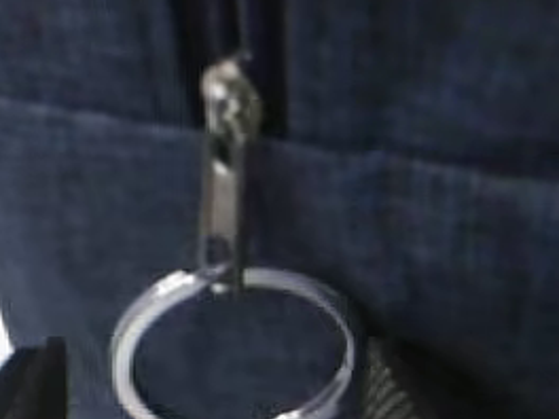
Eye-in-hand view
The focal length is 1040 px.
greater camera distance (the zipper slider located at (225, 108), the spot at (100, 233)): the spot at (100, 233)
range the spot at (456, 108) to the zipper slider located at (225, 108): 2cm
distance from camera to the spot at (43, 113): 11cm
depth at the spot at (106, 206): 12cm
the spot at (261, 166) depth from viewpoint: 10cm
